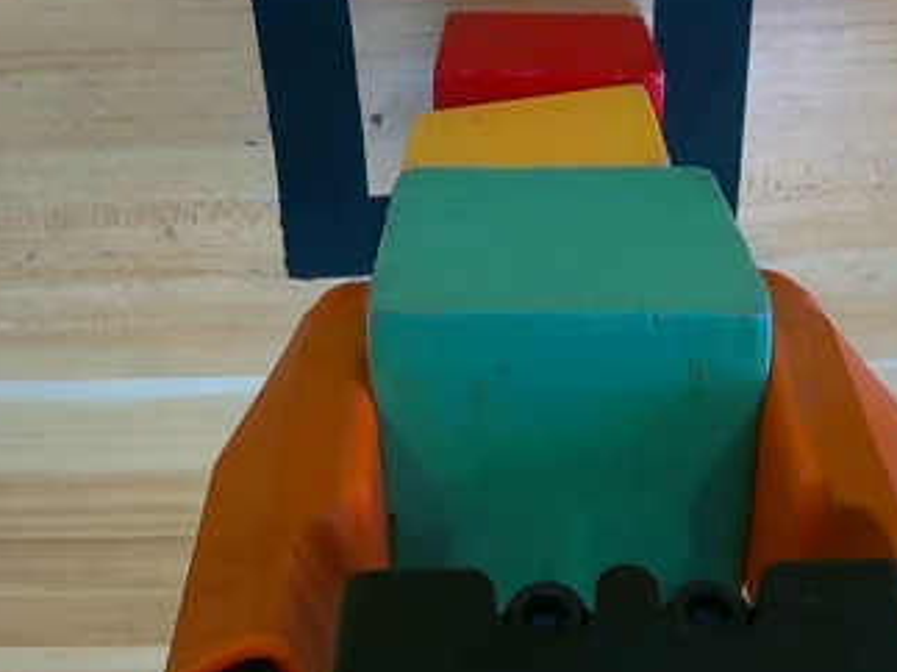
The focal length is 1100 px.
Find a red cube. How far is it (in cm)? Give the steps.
Position in the image: (551, 54)
Endpoints: (438, 56), (662, 70)
Apparent size = √((662 - 438)² + (70 - 56)²) = 224 px
Physical size ≈ 4.0 cm
Depth = focal length · physical size / apparent size = 1100 · 4.0 / 224 = 19.6 cm
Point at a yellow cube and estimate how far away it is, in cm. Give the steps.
Position in the image: (540, 129)
Endpoints: (414, 130), (658, 124)
Apparent size = √((658 - 414)² + (130 - 124)²) = 244 px
Physical size ≈ 3.7 cm
Depth = focal length · physical size / apparent size = 1100 · 3.7 / 244 = 16.7 cm
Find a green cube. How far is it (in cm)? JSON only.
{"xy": [565, 373], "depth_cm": 11.3}
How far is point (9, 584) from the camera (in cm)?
30.2
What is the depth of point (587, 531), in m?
0.121
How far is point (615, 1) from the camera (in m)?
0.222
